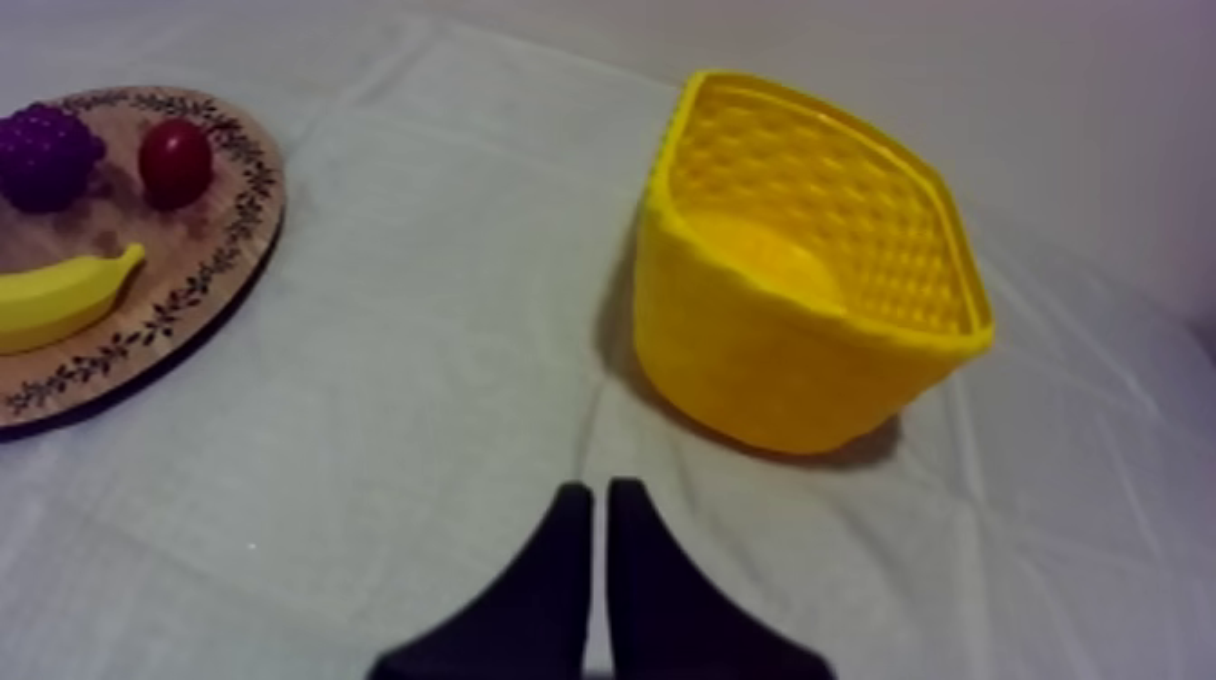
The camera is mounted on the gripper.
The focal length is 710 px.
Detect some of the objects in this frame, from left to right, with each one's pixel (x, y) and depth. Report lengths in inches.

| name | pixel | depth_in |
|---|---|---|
| yellow toy banana | [46, 306] | 9.7 |
| red toy fruit | [174, 154] | 12.8 |
| brown wooden plate | [199, 257] | 12.6 |
| yellow basket | [802, 275] | 18.3 |

